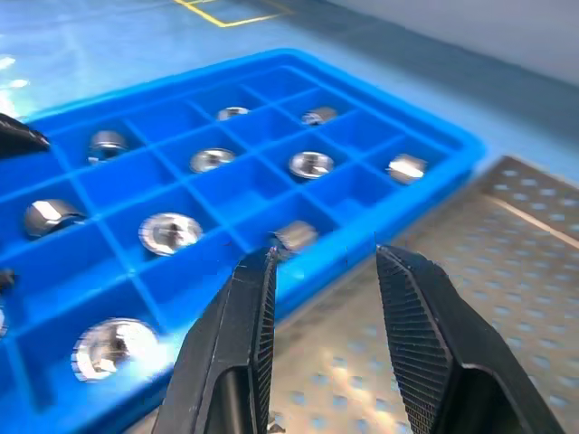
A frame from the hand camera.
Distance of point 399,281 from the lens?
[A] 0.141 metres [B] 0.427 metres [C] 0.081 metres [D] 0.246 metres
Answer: C
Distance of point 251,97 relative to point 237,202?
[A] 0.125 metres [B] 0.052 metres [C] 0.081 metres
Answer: A
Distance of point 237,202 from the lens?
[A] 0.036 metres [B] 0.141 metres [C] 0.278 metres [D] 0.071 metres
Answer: C
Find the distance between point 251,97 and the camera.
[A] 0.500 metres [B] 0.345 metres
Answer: B
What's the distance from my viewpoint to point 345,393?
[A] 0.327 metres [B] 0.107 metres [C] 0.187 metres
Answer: C
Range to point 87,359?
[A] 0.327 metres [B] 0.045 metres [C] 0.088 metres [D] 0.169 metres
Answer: D
